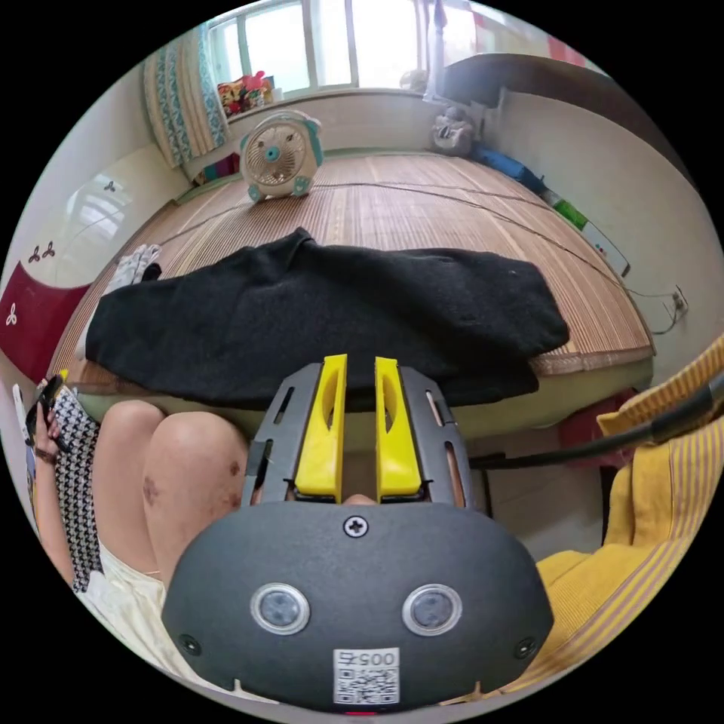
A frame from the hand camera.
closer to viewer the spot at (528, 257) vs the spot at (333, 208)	spot at (528, 257)
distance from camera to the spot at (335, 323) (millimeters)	343
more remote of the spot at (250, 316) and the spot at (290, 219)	spot at (290, 219)
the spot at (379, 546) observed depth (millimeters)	41
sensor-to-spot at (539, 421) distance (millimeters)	346
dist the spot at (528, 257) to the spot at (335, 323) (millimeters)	529
